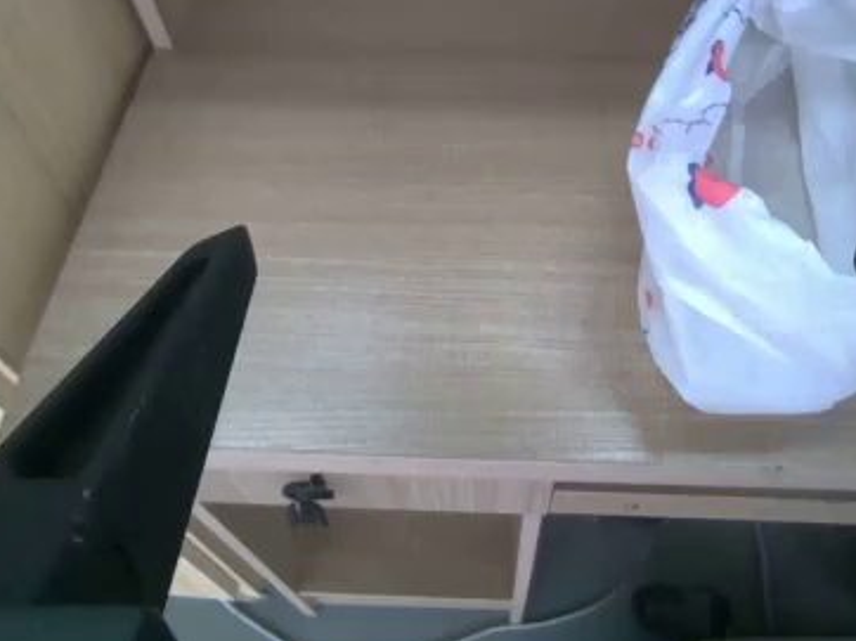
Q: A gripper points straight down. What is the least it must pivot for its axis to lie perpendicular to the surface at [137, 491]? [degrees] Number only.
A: 86
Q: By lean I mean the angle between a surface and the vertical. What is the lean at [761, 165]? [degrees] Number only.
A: 84
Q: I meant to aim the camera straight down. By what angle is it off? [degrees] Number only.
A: 31
